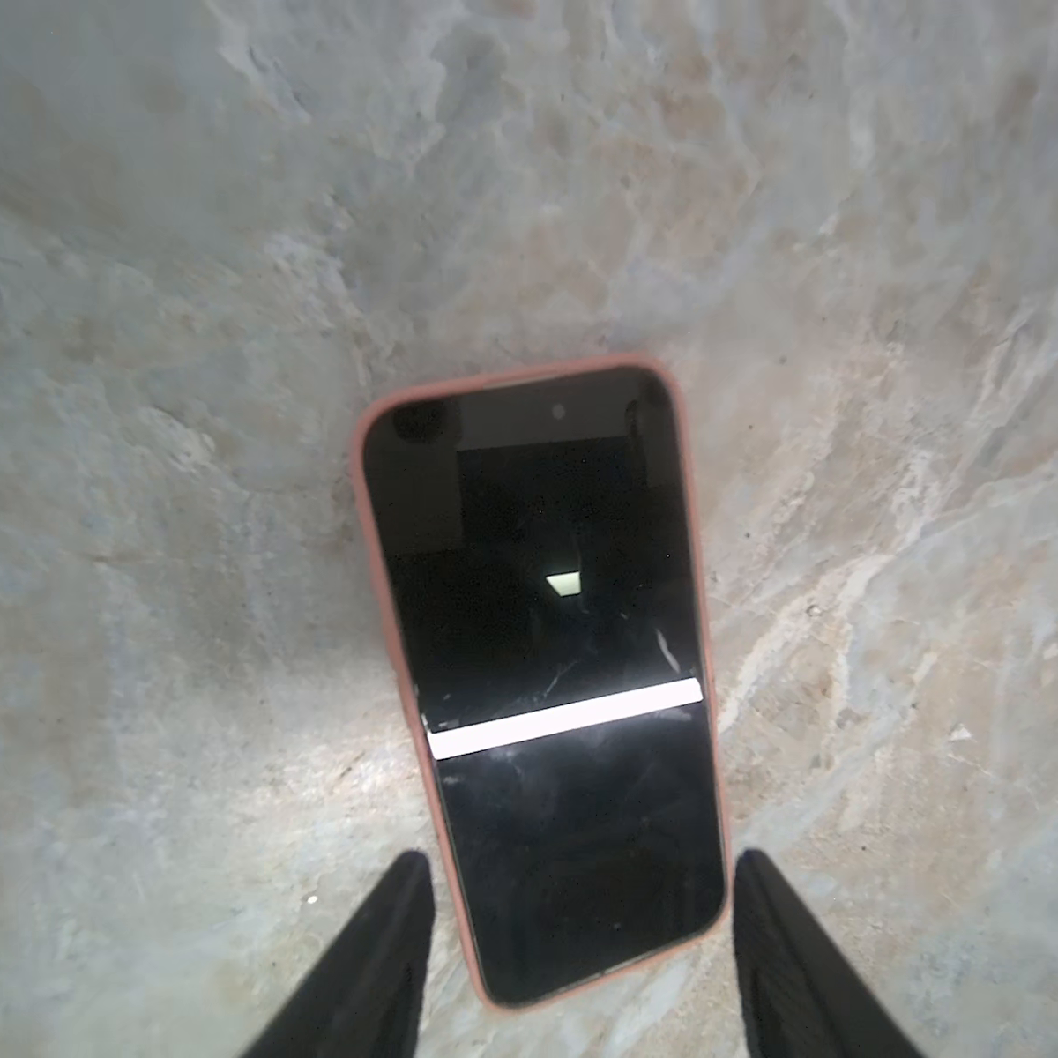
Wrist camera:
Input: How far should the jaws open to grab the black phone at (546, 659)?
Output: around 75 mm
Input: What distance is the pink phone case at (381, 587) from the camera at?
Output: around 127 mm
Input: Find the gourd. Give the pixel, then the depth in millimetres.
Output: I can't answer that: there isn't a gourd in the photo.
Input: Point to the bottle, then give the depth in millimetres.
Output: I can't spot any bottle.
